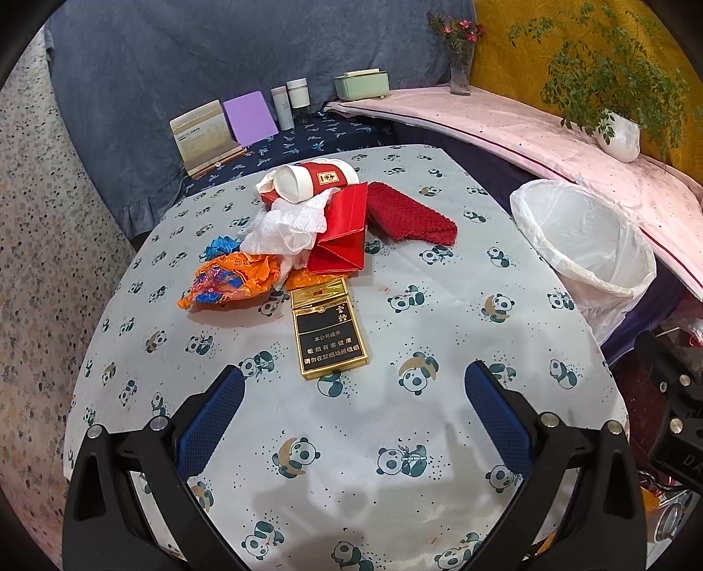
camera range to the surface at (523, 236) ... 287 mm
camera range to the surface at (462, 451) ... 154 mm
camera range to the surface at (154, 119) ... 621 mm
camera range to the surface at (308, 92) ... 894 mm
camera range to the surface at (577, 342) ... 184 mm
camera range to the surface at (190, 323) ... 274 mm
